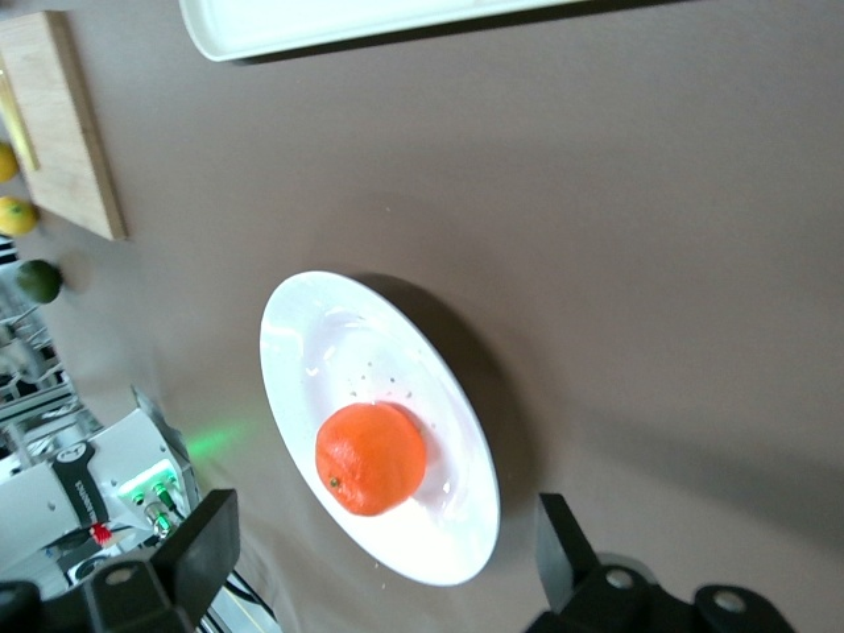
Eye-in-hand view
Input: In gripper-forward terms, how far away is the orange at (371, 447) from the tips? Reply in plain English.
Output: Counting only the direction the gripper points, the orange at (371, 447) is ahead of the jaw tips by 14.0 cm.
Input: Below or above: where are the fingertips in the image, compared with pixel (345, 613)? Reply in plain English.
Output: In the image, the fingertips are above pixel (345, 613).
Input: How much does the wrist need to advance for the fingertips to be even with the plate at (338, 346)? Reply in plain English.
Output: Along where the gripper points, the separation between its tips and the plate at (338, 346) is 20.0 cm.
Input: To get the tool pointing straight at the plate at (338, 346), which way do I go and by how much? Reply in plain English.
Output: Aligning the claw with the plate at (338, 346) in the gripper's own frame takes 4.8 cm left and 1.7 cm up.
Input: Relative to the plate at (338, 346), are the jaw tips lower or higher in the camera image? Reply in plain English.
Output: The jaw tips are lower in the camera image.
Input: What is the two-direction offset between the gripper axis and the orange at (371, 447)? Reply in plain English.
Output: The in-plane displacement from the gripper axis to the orange at (371, 447) amounts to 2.0 cm left and 3.4 cm down.
